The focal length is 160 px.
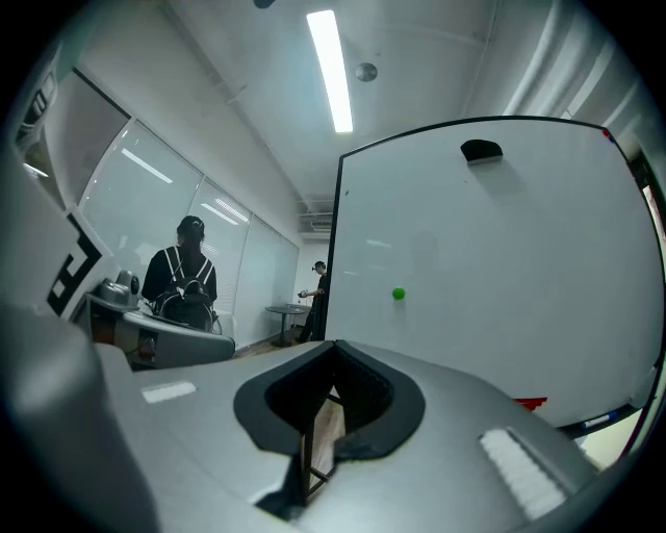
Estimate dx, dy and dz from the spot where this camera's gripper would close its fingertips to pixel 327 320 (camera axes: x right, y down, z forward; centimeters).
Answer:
(-1.8, 12.0, 36.0)

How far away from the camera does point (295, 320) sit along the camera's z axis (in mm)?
3592

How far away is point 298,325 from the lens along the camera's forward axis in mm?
3613

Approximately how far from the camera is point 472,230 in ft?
0.96

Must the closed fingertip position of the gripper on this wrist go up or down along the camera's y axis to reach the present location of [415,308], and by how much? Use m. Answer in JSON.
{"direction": "down", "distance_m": 0.052}

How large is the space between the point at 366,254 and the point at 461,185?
1.050 ft

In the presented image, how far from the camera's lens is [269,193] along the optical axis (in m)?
2.79

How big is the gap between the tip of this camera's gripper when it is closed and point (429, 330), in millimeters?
313

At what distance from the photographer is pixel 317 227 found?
4175 millimetres

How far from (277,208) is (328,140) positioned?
5.647 ft

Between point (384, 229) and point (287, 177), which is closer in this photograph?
point (384, 229)

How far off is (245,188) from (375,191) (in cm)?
259.8

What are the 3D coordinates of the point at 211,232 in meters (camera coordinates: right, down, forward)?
(-1.677, -0.425, 1.793)

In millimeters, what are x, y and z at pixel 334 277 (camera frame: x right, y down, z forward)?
(-2, 42, 485)

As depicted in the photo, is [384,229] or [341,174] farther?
[341,174]

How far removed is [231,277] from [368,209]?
2396 millimetres

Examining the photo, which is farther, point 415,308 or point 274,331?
point 274,331

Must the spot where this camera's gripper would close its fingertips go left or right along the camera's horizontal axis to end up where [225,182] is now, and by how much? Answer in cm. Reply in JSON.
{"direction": "left", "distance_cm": 159.3}

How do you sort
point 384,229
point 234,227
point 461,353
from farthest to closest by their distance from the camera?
1. point 234,227
2. point 384,229
3. point 461,353

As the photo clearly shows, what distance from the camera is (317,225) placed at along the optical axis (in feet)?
13.71

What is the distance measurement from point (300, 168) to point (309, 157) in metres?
0.34

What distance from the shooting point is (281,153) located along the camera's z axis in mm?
2327

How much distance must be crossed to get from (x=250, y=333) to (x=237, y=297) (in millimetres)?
745

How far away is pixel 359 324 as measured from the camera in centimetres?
40.7

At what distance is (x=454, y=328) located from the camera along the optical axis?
0.28 meters

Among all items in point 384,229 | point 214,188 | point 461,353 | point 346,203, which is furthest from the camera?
point 214,188

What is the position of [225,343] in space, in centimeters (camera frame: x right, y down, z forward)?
(-10.9, 7.8, 12.7)
